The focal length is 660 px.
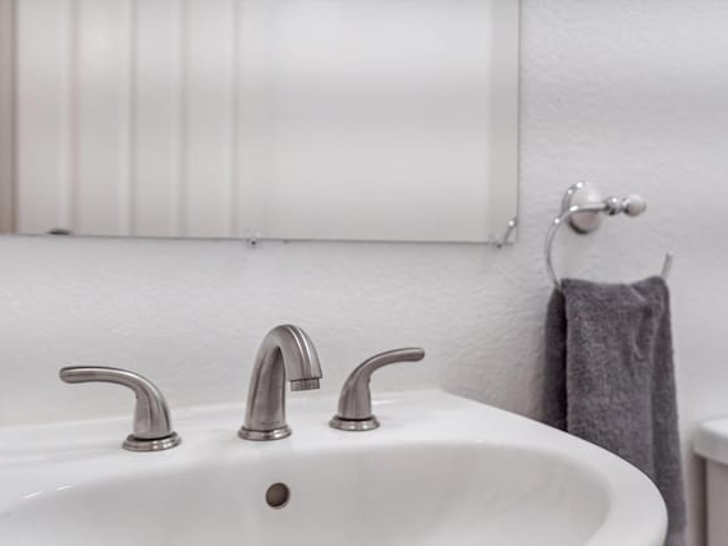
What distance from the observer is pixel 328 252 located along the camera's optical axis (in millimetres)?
909

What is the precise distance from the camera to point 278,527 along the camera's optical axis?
690mm

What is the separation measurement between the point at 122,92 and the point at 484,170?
1.69 feet

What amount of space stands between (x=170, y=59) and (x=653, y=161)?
2.59 ft

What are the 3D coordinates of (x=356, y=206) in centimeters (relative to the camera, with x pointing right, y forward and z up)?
(-1, 92, 9)

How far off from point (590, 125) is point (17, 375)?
2.94 feet

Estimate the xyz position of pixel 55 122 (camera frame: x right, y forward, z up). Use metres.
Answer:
(-0.36, 0.78, 0.18)

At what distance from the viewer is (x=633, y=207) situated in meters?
1.02

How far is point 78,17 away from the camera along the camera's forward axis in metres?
0.79

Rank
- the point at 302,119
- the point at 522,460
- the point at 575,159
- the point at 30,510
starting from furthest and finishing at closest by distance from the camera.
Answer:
the point at 575,159, the point at 302,119, the point at 522,460, the point at 30,510

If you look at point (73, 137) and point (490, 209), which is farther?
point (490, 209)

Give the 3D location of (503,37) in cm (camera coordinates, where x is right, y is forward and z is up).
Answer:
(21, 101, 36)

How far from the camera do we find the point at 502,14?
1.01m

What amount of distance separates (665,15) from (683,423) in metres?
0.71

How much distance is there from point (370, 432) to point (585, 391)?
1.15ft

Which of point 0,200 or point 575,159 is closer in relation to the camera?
point 0,200

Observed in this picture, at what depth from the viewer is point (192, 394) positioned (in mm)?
838

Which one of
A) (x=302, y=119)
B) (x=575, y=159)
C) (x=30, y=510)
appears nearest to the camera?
(x=30, y=510)

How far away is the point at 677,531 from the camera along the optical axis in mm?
982

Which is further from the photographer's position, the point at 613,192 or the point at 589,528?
the point at 613,192

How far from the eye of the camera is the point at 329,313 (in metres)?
0.91

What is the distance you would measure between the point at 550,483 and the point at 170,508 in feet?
1.26

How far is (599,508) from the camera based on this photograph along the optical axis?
605mm
